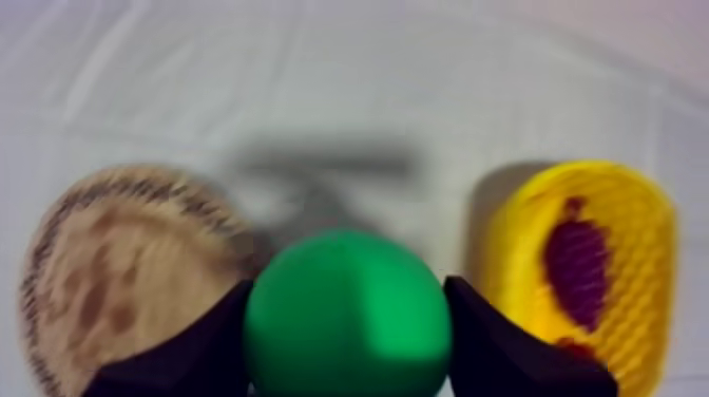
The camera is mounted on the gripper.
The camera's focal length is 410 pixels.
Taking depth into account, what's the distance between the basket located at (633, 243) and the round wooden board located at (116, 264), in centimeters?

49.2 centimeters.

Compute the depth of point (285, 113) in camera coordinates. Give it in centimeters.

36.9 centimeters.

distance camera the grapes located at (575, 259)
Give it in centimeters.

32.9 centimeters.

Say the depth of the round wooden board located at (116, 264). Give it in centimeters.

33.6 centimeters.

